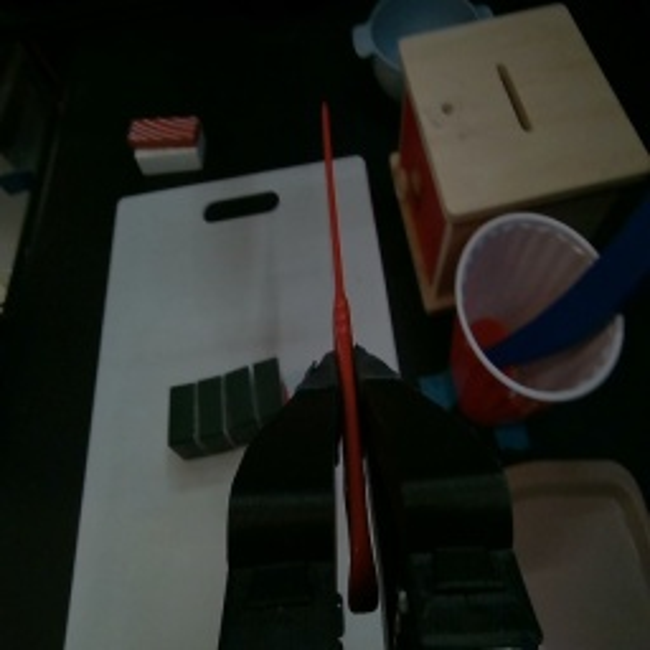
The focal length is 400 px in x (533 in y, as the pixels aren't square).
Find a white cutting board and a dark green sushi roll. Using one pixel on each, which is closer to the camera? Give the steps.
White cutting board: pixel (181, 308), depth ~ 40.7 cm
Dark green sushi roll: pixel (234, 410), depth ~ 32.3 cm
Comparison: 32.3 < 40.7
Closer to the camera: dark green sushi roll
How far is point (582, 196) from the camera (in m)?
0.301
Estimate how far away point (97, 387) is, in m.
0.377
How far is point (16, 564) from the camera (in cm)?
31.8
